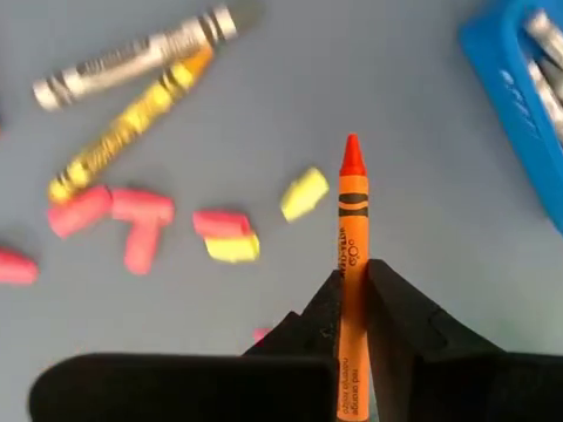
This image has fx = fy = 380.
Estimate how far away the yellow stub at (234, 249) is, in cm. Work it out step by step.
Physical size ≈ 2.6 cm
Opposite edges: (207, 252), (259, 247)
Size in pixels = √((259 − 207)² + (252 − 247)²) = 52 px
Distance = focal length × physical size ÷ size in pixels = 380 × 2.6 ÷ 52 = 19.0 cm
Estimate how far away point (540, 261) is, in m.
0.227
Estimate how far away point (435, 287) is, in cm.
22.4
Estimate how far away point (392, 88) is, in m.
0.169
